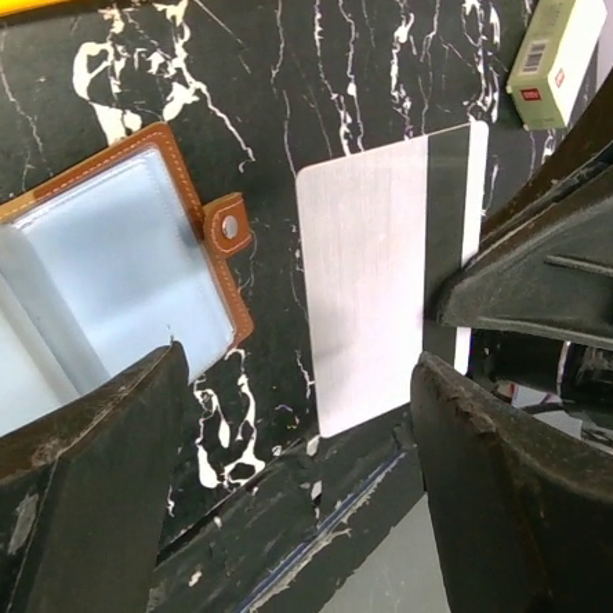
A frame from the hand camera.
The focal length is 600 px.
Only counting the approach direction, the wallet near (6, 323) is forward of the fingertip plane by 3 centimeters.
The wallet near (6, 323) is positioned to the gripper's left.
